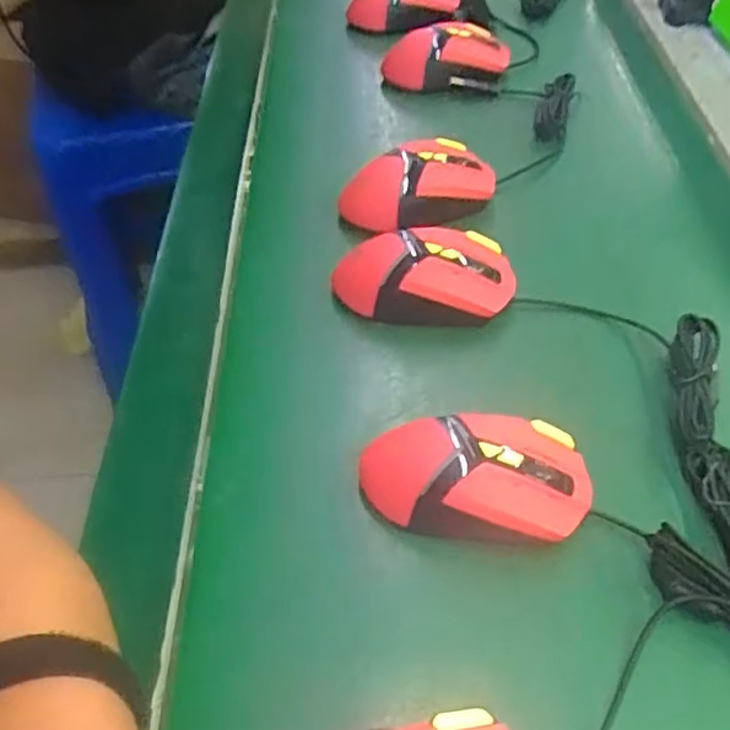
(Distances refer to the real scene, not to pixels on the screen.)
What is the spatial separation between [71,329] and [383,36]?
1.127 metres

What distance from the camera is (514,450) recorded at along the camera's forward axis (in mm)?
372

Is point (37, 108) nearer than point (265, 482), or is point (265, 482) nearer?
point (265, 482)

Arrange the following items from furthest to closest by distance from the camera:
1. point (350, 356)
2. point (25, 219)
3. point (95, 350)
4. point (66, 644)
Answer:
point (25, 219)
point (95, 350)
point (350, 356)
point (66, 644)

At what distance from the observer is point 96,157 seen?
4.153 feet

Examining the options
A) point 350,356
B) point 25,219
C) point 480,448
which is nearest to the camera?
point 480,448

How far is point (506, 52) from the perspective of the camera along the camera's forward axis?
2.639 ft

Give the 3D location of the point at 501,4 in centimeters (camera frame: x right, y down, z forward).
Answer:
(17.2, -44.8, 92.3)

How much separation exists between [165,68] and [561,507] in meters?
1.083

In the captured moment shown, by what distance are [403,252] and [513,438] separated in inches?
6.55

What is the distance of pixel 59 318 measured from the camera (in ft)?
5.737

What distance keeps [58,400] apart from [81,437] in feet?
0.343

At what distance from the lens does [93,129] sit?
1.264 m

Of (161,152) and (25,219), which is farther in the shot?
(25,219)

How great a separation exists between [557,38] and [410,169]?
1.760ft

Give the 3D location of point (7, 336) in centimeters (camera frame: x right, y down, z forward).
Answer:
(-85.9, -6.4, 185.6)

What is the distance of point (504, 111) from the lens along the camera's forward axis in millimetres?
711

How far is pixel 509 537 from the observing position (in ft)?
1.210

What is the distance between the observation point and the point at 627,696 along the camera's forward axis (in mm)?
310

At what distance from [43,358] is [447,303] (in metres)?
1.572

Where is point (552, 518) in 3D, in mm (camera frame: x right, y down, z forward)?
(97, 79, 362)

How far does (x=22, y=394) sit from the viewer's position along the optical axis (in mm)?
1889

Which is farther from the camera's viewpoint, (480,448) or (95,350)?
(95,350)
